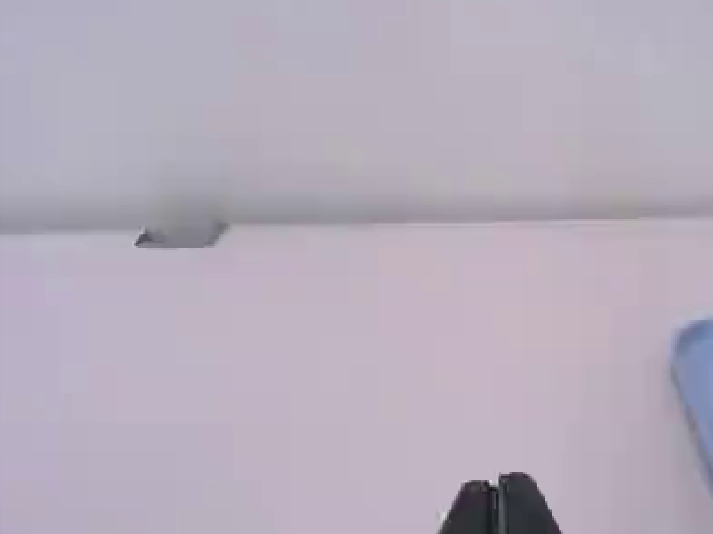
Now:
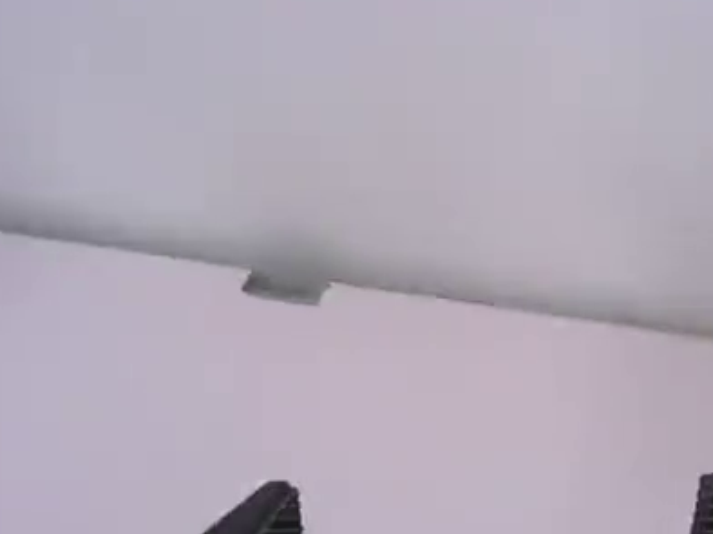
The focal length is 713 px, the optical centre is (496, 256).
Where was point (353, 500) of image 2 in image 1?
[264, 385]
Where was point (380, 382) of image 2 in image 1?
[287, 291]
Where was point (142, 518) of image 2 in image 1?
[29, 432]
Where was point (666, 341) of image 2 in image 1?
[576, 225]
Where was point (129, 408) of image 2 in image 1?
[14, 347]
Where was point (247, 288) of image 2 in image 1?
[139, 243]
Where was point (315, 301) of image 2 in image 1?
[210, 243]
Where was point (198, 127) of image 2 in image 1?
[70, 80]
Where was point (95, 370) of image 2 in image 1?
out of view
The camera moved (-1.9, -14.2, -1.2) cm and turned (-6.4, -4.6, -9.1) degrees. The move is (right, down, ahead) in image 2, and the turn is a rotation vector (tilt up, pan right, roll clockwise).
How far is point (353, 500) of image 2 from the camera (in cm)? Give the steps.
In image 1: (264, 385)
Lens distortion: small
Corrected for the turn = (264, 385) rotated by (6.4, 4.6, 9.1) degrees = (317, 270)
Shift in y = 270 - 500 = -230 px
Pixels from centre = 270 - 256 = 14 px
Depth = (focal length * move down - pixels from centre * move ahead) / shift = (713 * (-14.2) - 14 * (-1.2)) / (-230) = (-10124.6 - (-16.8)) / (-230) = -10107.8 / (-230) = 43.9 cm
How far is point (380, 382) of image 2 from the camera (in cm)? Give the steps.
In image 1: (287, 291)
Lens distortion: small
Corrected for the turn = (287, 291) rotated by (6.4, 4.6, 9.1) degrees = (351, 183)
Shift in y = 183 - 382 = -199 px
Pixels from centre = 183 - 256 = -73 px
Depth = (focal length * move down - pixels from centre * move ahead) / shift = (713 * (-14.2) - (-73) * (-1.2)) / (-199) = (-10124.6 - 87.6) / (-199) = -10212.2 / (-199) = 51.3 cm
